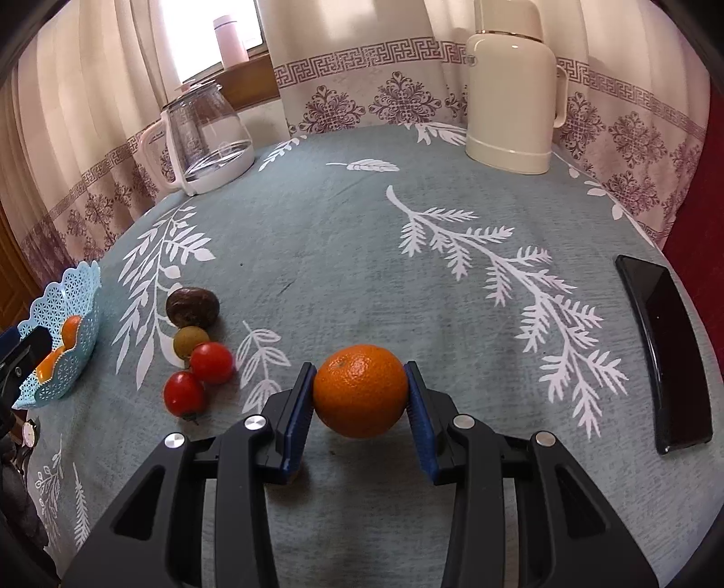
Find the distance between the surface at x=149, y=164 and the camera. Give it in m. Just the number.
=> 0.323
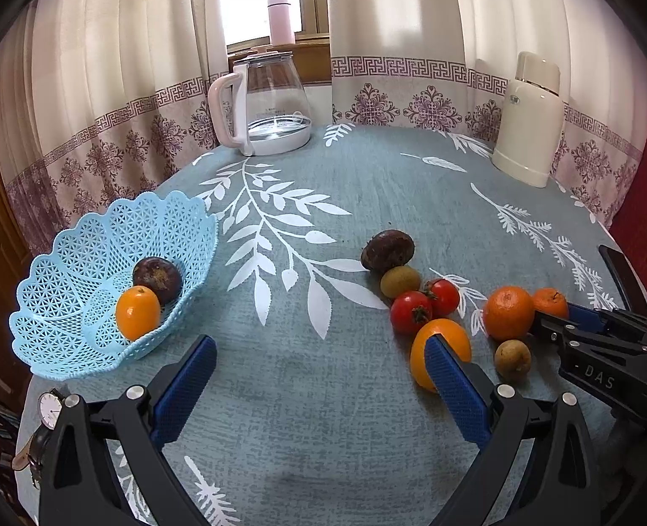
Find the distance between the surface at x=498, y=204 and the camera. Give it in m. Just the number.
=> 0.279
